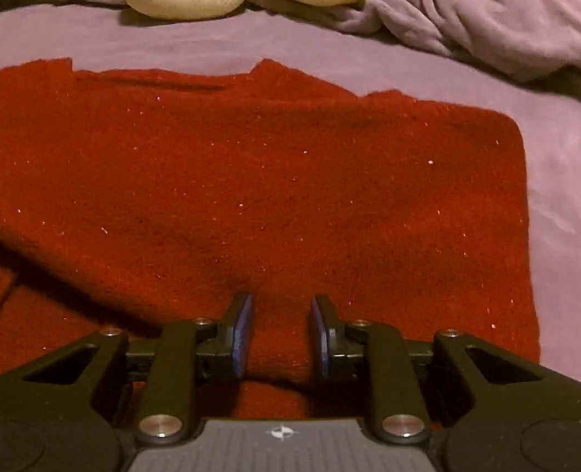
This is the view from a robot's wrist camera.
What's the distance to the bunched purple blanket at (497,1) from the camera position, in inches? The depth is 14 inches.
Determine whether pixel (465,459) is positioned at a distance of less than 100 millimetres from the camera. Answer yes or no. Yes.
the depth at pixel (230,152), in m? About 0.20 metres from the camera.
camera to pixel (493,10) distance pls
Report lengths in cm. The depth is 36 centimetres.
